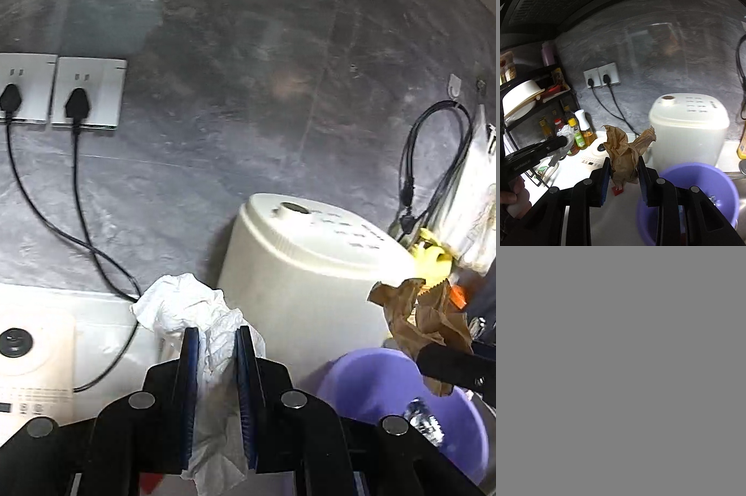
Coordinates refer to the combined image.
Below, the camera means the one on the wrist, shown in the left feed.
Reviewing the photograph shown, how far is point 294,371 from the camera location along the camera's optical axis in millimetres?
329

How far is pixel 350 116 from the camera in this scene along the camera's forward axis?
1.541 ft

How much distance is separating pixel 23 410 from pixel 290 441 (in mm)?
353

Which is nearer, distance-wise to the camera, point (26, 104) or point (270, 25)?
point (26, 104)

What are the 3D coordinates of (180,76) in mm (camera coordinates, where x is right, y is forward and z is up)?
(-79, 369, 215)

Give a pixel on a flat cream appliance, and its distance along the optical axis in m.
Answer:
(19, 367), 0.320 m

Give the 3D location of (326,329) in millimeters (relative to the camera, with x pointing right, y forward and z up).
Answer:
(78, 312, -78)

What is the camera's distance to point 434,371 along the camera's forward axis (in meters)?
0.14

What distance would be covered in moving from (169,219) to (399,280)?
1.017ft

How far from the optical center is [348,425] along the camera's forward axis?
0.07m

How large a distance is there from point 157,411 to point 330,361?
0.29m

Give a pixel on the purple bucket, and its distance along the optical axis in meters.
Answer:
(463, 427), 0.265 meters

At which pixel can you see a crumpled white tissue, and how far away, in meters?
(192, 305), 0.125 meters

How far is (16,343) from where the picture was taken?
346 mm

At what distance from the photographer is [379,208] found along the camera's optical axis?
1.872ft

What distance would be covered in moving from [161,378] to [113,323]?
1.450ft

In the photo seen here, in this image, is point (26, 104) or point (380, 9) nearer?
point (26, 104)

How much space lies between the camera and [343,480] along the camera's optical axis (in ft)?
0.17

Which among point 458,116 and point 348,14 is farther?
point 458,116

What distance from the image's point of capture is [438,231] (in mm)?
576
